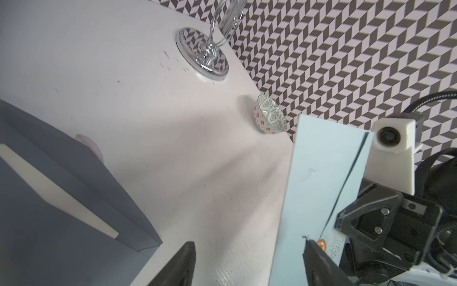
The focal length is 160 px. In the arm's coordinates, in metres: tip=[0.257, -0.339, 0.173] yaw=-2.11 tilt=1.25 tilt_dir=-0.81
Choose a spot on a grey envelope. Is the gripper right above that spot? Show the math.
Grey envelope: at (62, 198)
Where the gripper would land: (160, 269)
Offset right in the image ≈ -0.115 m
Offset up in the image ≈ 0.050 m
Image right, in the arm's axes = (cos(yaw), sin(yaw)) = (cos(-2.11), sin(-2.11)) = (-0.513, -0.858)
Image up, in the arm's axes = (-sin(yaw), cos(yaw)) = (0.858, -0.513)
Move = offset right · image right + offset up · image up = -0.115 · (-0.513, -0.858) + 0.050 · (0.858, -0.513) = (0.102, 0.073) m
New position = tip + move = (0.257, -0.339) + (0.102, 0.073) = (0.359, -0.266) m
Length of the move = √(0.102² + 0.073²) = 0.125 m
Lined up (within 0.02 m)? 0.125 ≥ 0.02, so no
